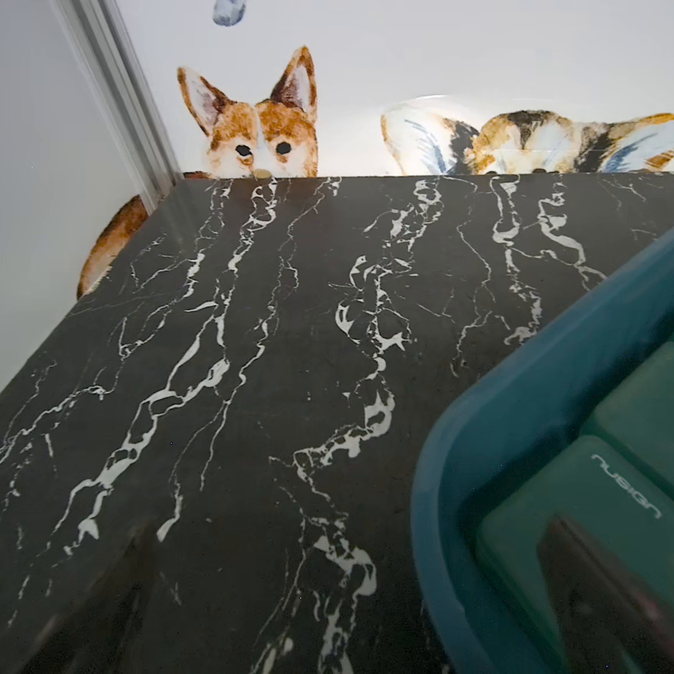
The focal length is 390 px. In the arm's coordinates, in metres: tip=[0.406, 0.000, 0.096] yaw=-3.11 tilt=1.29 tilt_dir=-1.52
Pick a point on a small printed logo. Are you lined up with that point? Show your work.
Small printed logo: at (641, 500)
Going straight down, the gripper lands at: (371, 624)
Gap right in the image ≈ 0.104 m
Gap up in the image ≈ 0.028 m
Image right, in the arm's axes = (cos(yaw), sin(yaw)) = (cos(-3.11), sin(-3.11)) = (-1.000, -0.032)
Image up, in the arm's axes = (-sin(yaw), cos(yaw)) = (0.032, -1.000)
Move = gap right × image right + gap up × image up = 0.104 × (-1.000, -0.032) + 0.028 × (0.032, -1.000) = (-0.103, -0.031) m
Goal = tip + move = (0.406, 0.000) + (-0.103, -0.031) = (0.303, -0.031) m
Distance to move = √((-0.103)² + (-0.031)²) = 0.108 m
Lined up (within 0.02 m)? 0.108 ≥ 0.02, so no
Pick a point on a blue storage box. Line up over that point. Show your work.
Blue storage box: at (536, 398)
Going straight down, the gripper lands at: (371, 624)
Gap right in the image ≈ 0.071 m
Gap up in the image ≈ 0.060 m
Image right, in the arm's axes = (cos(yaw), sin(yaw)) = (cos(-3.11), sin(-3.11)) = (-1.000, -0.032)
Image up, in the arm's axes = (-sin(yaw), cos(yaw)) = (0.032, -1.000)
Move = gap right × image right + gap up × image up = 0.071 × (-1.000, -0.032) + 0.060 × (0.032, -1.000) = (-0.069, -0.062) m
Goal = tip + move = (0.406, 0.000) + (-0.069, -0.062) = (0.337, -0.062) m
Distance to move = √((-0.069)² + (-0.062)²) = 0.093 m
Lined up before moving (within 0.02 m)? 0.093 ≥ 0.02, so no
